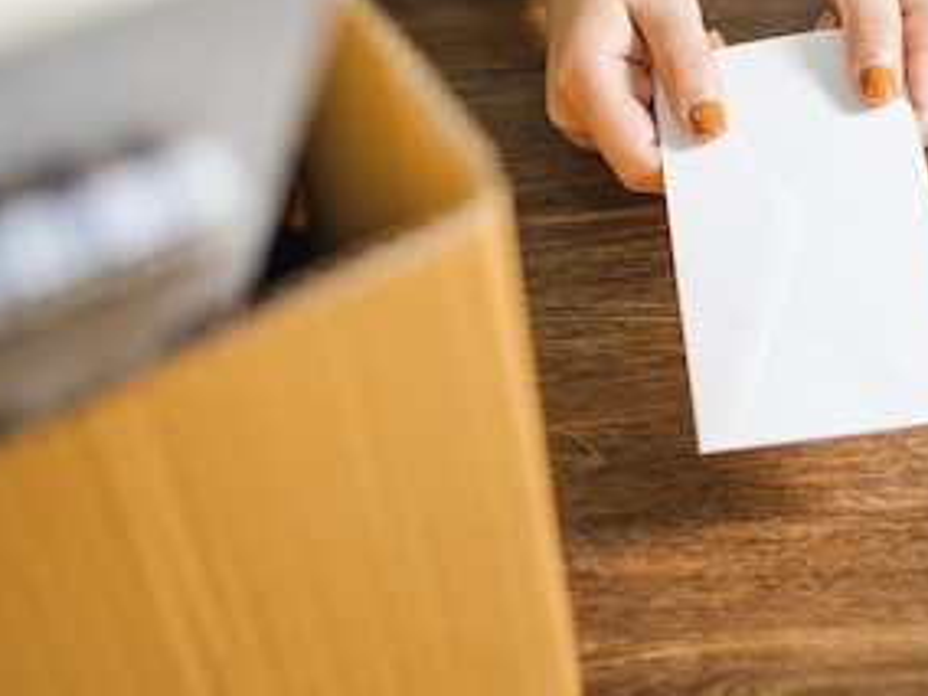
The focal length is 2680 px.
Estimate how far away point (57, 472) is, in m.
0.641
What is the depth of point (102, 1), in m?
0.582
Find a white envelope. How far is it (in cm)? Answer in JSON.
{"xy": [812, 259], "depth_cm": 94.5}
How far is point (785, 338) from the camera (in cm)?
92.1
